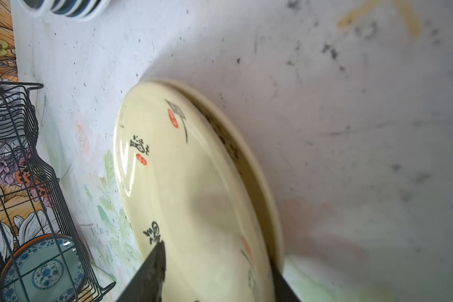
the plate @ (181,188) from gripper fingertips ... 3.8 centimeters
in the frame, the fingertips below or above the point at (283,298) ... above
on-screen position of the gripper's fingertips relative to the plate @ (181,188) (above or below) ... below
